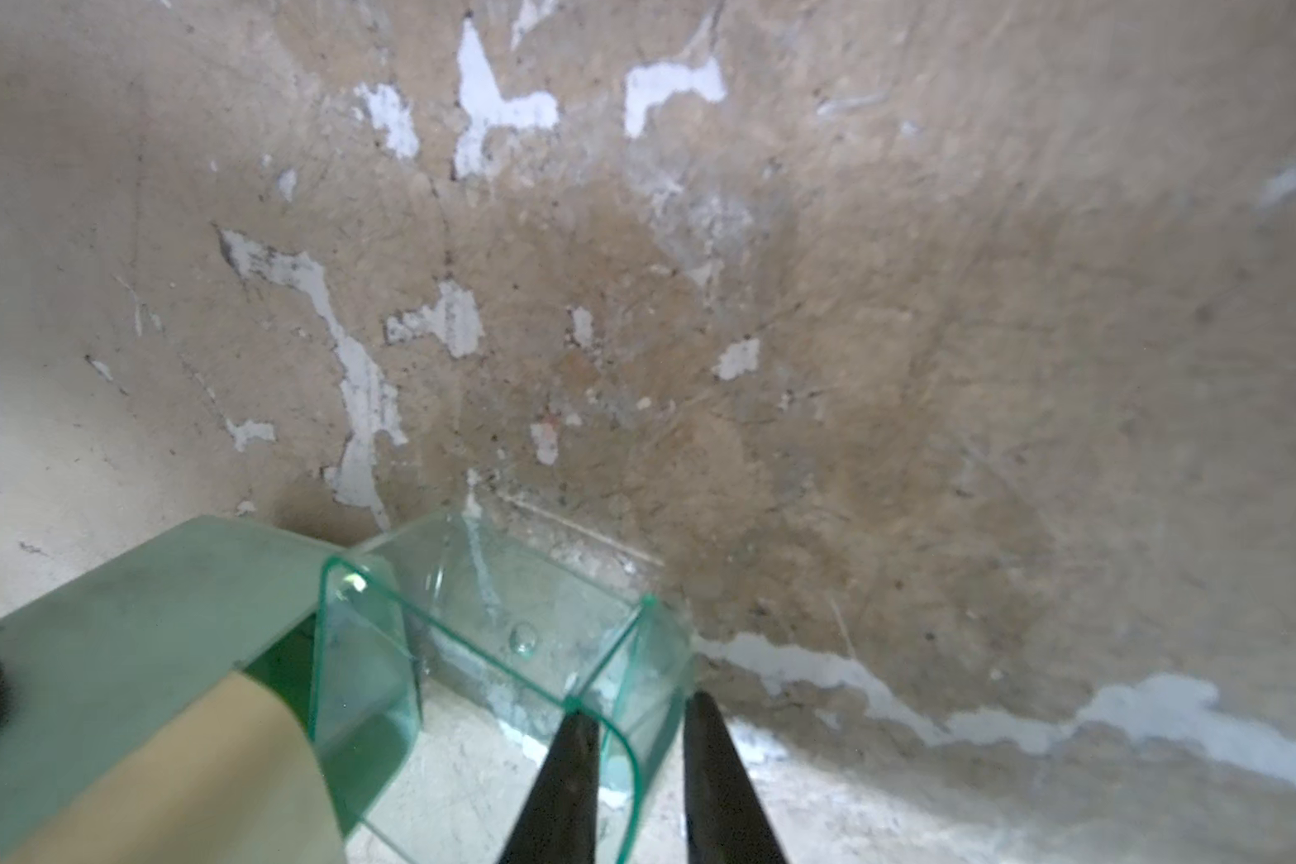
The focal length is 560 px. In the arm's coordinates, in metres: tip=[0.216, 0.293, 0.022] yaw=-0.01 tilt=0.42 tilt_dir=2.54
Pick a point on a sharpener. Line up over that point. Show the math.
Sharpener: pixel (127, 687)
Where the gripper would land: (638, 727)
Error right in the picture ≈ -0.070 m
Error up in the picture ≈ 0.012 m
Picture right, in the arm's axes = (cos(yaw), sin(yaw)) = (cos(-0.01), sin(-0.01)) = (1.000, -0.010)
Picture up, in the arm's axes = (-sin(yaw), cos(yaw)) = (0.010, 1.000)
Move = error right × picture right + error up × picture up = -0.070 × (1.000, -0.010) + 0.012 × (0.010, 1.000) = (-0.070, 0.013) m
Target = tip + move = (0.216, 0.293) + (-0.070, 0.013) = (0.146, 0.306) m
Length of the move = √((-0.070)² + 0.013²) = 0.071 m
Lined up to begin with (within 0.02 m)? 0.071 ≥ 0.02, so no
